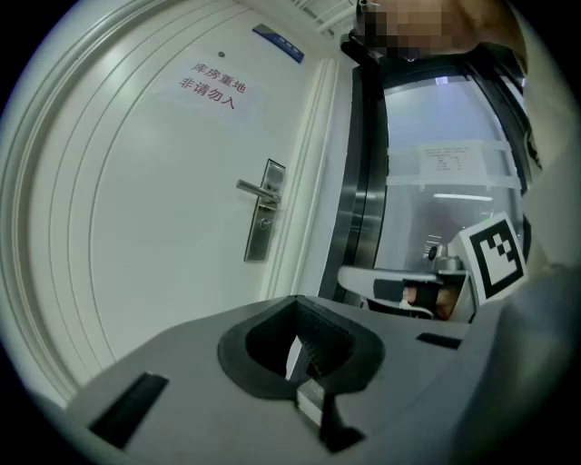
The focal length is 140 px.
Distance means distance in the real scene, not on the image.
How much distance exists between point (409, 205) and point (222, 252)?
0.77m

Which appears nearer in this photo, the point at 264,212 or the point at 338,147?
the point at 264,212

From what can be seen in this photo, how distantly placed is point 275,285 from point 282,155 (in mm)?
441

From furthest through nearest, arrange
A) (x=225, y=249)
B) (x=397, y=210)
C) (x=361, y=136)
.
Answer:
(x=361, y=136)
(x=397, y=210)
(x=225, y=249)

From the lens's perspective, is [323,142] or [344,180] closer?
[323,142]

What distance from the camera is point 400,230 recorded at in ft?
1.70

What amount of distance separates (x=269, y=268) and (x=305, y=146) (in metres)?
0.45

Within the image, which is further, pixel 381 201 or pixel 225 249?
pixel 381 201

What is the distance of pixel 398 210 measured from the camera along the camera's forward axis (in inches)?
20.98

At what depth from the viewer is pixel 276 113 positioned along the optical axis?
1.272 feet

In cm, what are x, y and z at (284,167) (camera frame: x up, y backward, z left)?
(22.0, -44.4, 2.4)

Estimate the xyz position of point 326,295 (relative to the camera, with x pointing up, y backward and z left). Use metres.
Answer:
(-0.291, -0.579, -0.157)

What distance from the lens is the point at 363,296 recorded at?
0.385ft

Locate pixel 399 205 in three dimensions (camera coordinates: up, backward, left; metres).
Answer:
(0.120, -0.533, -0.500)

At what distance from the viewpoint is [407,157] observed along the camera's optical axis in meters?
0.53

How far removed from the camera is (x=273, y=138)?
0.40 m

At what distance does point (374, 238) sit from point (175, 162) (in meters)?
0.76

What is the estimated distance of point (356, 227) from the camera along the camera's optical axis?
0.60 meters

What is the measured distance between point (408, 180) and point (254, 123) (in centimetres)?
70.2

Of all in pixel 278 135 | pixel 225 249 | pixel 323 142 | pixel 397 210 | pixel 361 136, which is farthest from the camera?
pixel 361 136

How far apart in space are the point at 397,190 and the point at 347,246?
1.219 feet

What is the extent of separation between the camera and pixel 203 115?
0.851 feet

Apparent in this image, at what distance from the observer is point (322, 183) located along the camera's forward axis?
0.54 m
